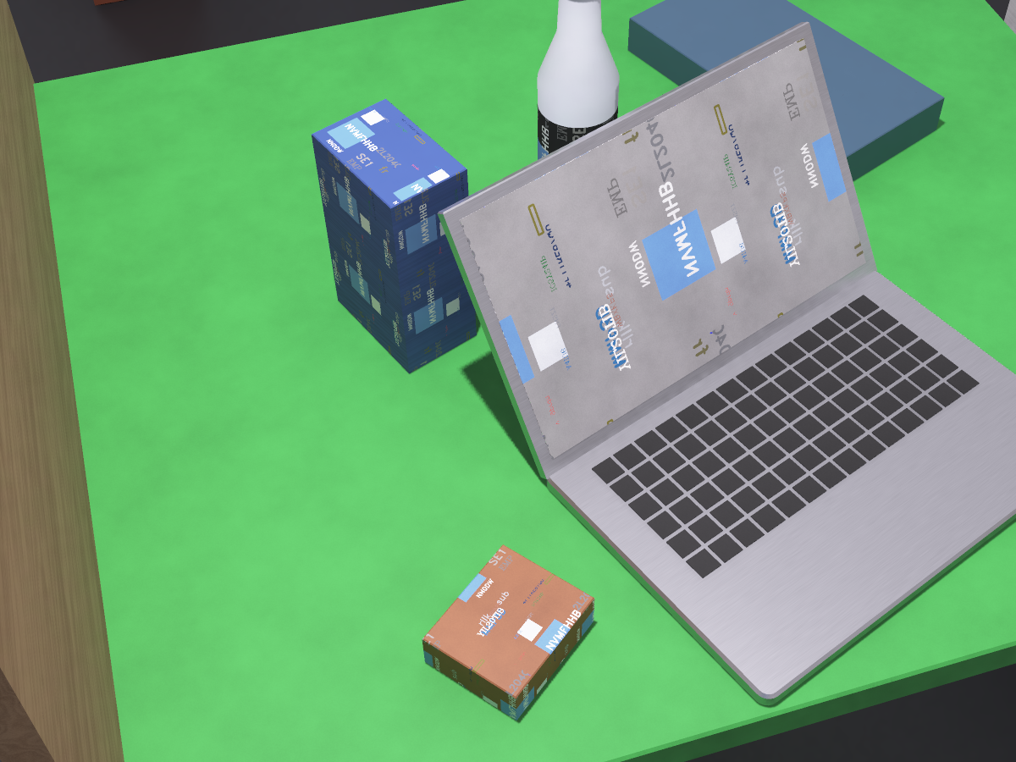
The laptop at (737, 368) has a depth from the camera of 1.025 m.
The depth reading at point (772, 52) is 1.004 m.
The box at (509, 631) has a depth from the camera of 0.869 m.
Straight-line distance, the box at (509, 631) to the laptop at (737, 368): 0.278 m.
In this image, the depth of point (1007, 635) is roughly 0.892 m.
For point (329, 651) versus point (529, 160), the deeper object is point (529, 160).
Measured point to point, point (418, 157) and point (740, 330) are 0.265 m apart.
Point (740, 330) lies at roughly 1.029 m from the camera.
